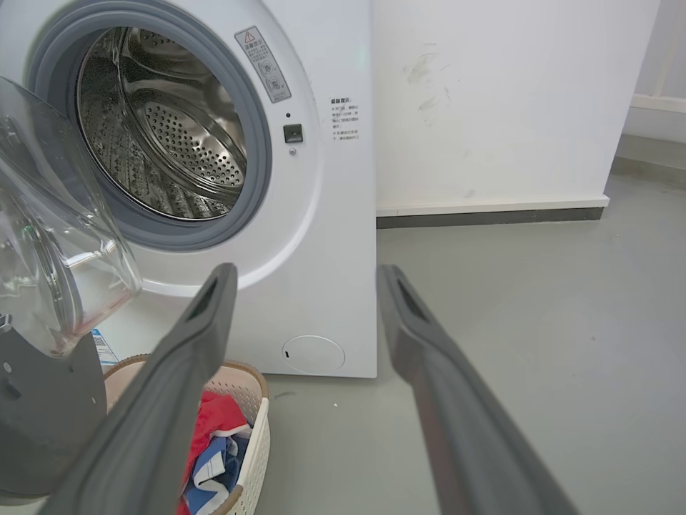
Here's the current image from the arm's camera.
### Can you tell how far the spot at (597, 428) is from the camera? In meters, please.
0.608 m

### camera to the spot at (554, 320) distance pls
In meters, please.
0.807 m

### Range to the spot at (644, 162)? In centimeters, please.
132.8 cm

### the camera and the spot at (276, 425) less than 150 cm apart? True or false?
true

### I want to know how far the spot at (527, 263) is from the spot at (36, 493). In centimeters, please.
103.6 cm

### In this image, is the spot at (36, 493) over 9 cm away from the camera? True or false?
true

